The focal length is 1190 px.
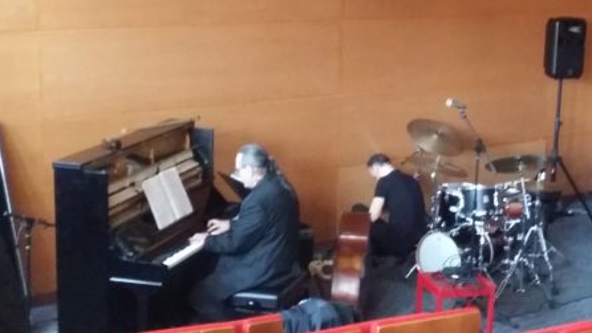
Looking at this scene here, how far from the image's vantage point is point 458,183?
10007 millimetres

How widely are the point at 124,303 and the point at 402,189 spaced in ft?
8.34

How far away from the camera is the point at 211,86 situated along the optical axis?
8.69 m

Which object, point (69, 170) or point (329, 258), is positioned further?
point (329, 258)

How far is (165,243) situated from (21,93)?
1596mm

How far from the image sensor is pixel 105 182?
21.2 ft

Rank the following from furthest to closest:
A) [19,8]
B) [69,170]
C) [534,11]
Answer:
[534,11], [19,8], [69,170]

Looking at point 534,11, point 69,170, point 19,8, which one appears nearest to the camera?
point 69,170

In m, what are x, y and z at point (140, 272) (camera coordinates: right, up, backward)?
(-0.84, -0.58, -6.61)

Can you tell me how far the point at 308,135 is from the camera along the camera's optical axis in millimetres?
9312

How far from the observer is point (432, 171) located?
9.44 m

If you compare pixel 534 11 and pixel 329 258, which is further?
pixel 534 11

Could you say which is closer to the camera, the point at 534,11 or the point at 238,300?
the point at 238,300

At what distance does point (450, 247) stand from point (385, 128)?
2070 mm

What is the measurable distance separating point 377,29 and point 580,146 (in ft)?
9.38

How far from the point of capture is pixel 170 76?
8476mm

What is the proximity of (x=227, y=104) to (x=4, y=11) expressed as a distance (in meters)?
1.77

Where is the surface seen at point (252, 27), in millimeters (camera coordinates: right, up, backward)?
(-309, 1020, -8824)

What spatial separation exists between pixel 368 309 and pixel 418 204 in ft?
3.13

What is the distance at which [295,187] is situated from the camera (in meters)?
9.29

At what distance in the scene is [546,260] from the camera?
341 inches

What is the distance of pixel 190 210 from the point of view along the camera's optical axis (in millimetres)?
7283

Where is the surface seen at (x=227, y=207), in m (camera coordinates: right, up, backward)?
(-0.44, -0.27, -7.80)
